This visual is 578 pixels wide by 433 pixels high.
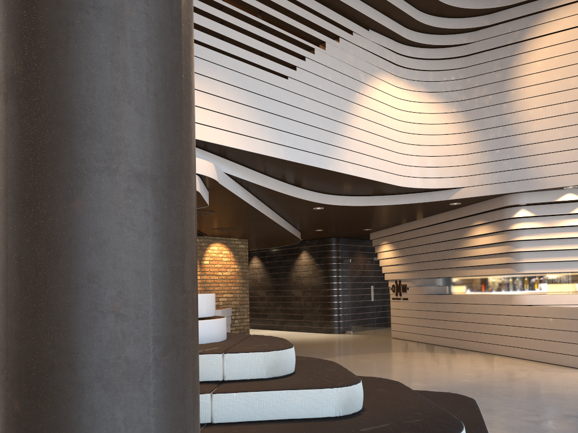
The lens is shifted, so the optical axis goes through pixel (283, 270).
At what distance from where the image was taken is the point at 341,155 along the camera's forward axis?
6956 mm

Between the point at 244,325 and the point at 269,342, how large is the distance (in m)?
8.77

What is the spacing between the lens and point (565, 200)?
7609 mm

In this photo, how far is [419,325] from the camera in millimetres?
11278

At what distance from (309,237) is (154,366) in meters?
13.0

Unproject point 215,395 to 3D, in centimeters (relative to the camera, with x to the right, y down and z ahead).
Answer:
(-36, 67, 267)

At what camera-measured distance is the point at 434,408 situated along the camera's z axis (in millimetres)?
2938

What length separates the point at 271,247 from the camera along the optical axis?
14668 millimetres

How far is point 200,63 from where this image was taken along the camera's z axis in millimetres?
5336

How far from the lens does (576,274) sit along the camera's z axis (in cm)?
841

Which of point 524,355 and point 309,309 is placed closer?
point 524,355

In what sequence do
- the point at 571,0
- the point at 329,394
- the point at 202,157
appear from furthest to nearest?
1. the point at 571,0
2. the point at 202,157
3. the point at 329,394

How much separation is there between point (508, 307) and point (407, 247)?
3117 millimetres

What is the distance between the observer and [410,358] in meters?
8.82

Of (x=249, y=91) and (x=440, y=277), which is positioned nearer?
(x=249, y=91)

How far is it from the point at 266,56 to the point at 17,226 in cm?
587

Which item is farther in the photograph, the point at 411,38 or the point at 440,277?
the point at 440,277

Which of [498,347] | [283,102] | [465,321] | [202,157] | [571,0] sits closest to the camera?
[202,157]

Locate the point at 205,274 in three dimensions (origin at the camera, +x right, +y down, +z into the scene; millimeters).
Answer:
(-1767, 104, 11347)

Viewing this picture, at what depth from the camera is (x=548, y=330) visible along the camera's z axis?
7864 mm

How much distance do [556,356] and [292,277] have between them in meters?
8.30

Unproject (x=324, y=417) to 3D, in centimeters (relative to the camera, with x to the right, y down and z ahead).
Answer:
(23, 81, 273)

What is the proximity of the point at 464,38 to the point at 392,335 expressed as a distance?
271 inches
